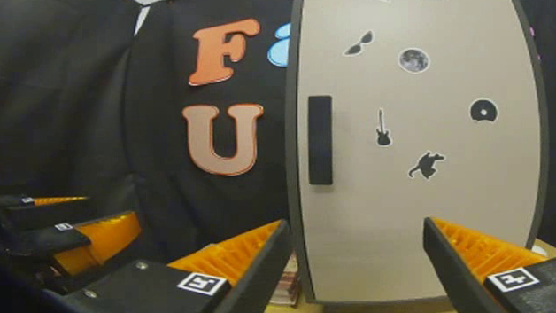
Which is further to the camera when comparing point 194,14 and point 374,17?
point 194,14

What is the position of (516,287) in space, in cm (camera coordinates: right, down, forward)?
(6.9, 5.4, 5.7)

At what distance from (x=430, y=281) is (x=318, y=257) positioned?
0.610ft

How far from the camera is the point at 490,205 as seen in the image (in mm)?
316

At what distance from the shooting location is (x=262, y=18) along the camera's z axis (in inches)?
38.17

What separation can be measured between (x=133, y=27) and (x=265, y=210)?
3.688ft

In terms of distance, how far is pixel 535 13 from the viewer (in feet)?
2.144

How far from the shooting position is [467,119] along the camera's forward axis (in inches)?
12.61

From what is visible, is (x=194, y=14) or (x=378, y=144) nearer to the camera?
(x=378, y=144)

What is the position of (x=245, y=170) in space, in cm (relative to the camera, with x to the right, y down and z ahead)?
(-11.5, 5.8, 98.6)

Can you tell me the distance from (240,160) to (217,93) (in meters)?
0.295

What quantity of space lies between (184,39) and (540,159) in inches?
49.48

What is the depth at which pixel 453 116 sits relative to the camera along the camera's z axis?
326mm

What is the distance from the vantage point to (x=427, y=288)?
36.7 centimetres

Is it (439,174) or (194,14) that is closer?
(439,174)

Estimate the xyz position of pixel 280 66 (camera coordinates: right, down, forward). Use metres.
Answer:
(-0.001, -0.350, 0.942)

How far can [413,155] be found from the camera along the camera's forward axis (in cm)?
34.8

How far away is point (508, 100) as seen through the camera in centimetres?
29.6

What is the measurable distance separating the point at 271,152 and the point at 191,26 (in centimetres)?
71.1

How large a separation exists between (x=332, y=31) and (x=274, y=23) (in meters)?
0.679

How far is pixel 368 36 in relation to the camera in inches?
14.18
